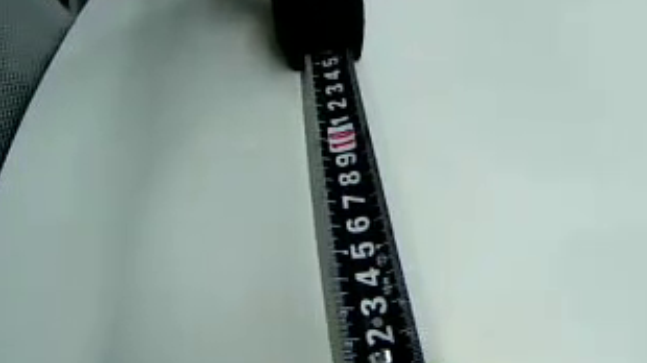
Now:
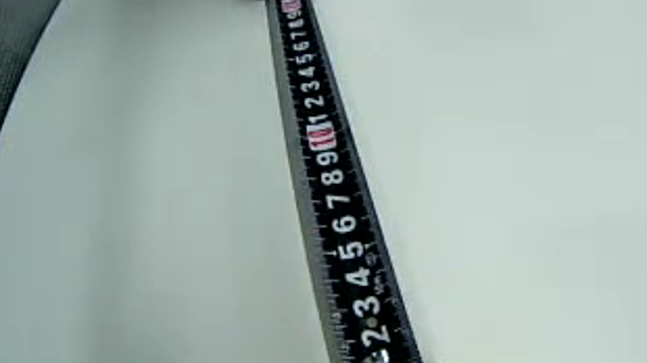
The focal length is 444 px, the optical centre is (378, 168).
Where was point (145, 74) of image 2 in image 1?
[153, 151]
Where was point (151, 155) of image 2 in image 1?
[157, 269]
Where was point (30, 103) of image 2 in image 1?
[25, 160]
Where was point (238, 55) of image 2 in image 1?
[266, 143]
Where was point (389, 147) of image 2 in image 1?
[449, 300]
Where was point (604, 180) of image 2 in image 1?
out of view
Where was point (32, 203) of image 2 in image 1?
[23, 296]
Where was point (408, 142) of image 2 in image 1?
[471, 296]
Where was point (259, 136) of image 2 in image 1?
[289, 268]
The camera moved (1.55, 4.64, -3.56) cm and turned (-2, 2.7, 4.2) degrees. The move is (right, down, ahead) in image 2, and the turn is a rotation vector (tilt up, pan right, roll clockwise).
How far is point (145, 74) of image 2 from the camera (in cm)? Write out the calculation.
Match in image 1: (153, 151)
Lens distortion: too large to triangulate
Estimated depth ≈ 22.0 cm
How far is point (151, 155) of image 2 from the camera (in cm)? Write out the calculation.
Match in image 1: (157, 269)
Lens distortion: too large to triangulate
Estimated depth ≈ 18.6 cm
